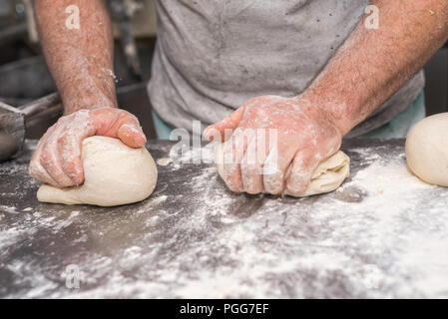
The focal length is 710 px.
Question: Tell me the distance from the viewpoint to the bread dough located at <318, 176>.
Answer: 795 millimetres

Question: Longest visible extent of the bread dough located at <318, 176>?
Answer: 150 millimetres

